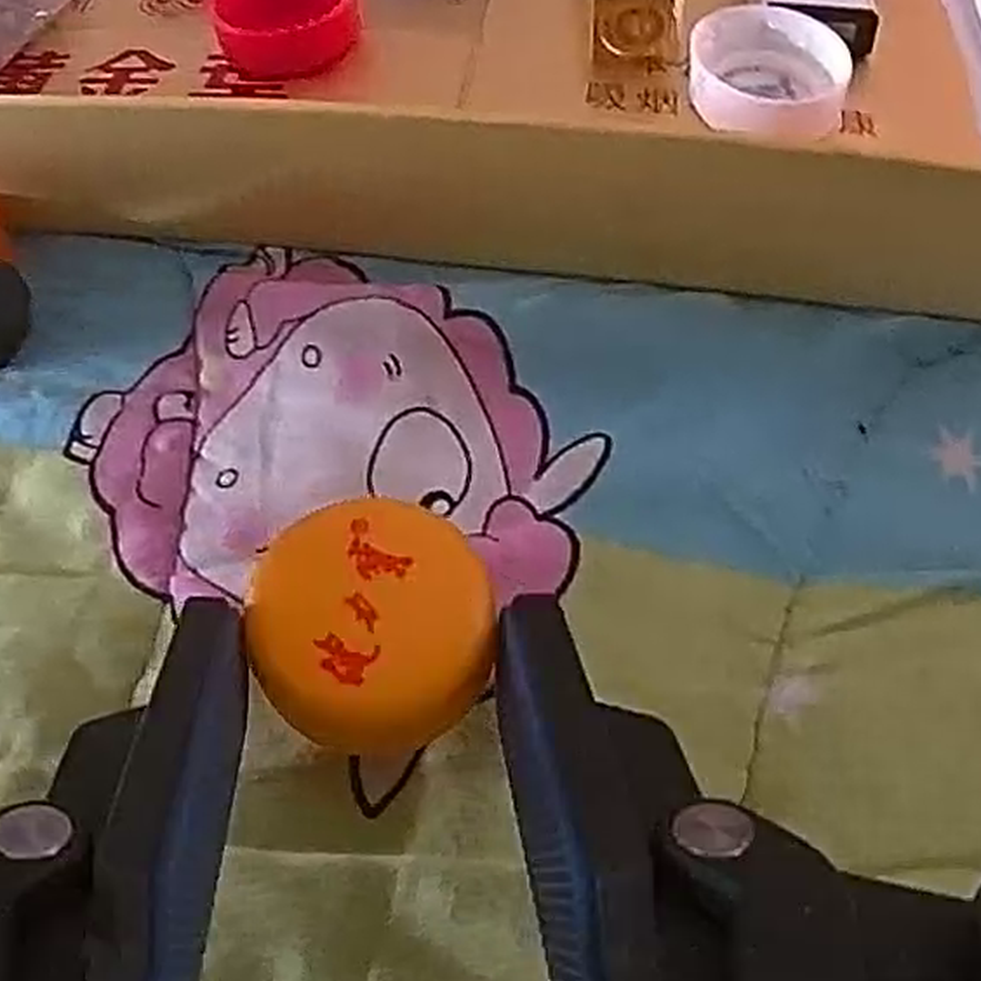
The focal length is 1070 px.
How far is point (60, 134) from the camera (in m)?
0.17
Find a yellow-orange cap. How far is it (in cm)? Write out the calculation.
Pixel: (373, 620)
Endpoints: (290, 525), (453, 726)
Size in the image = √((453 − 290)² + (726 − 525)²) = 259 px
Actual size ≈ 3.1 cm
Distance from the camera = focal length × actual size / size in the image = 1070 × 3.1 / 259 = 12.8 cm
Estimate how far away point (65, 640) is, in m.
0.14
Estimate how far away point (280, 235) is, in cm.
18.0
